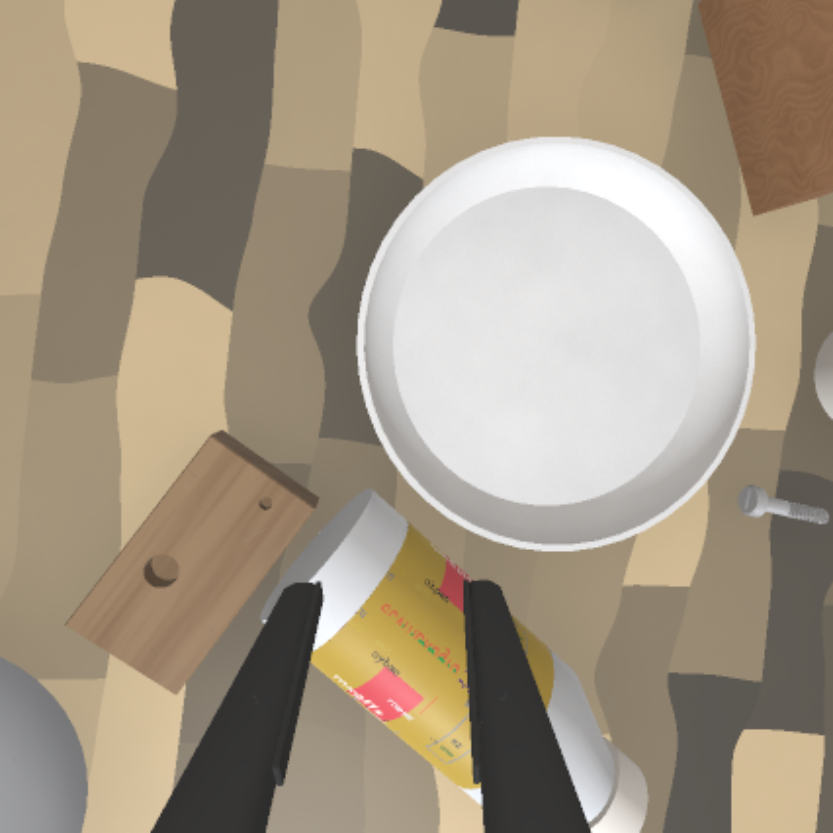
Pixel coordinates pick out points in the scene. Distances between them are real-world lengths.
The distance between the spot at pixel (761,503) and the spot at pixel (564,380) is 0.086 meters.
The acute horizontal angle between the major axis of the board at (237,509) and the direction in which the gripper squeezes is 52°.
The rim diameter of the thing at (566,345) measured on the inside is 0.135 meters.
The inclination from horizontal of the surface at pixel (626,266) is 0°.
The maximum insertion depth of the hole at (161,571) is 0.007 meters.
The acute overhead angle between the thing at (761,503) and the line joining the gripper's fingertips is 14°.
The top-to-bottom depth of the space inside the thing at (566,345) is 0.013 meters.
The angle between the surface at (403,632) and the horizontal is 13°.
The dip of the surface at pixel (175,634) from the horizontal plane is 0°.
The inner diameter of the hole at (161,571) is 0.011 meters.
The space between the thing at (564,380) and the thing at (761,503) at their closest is 0.025 meters.
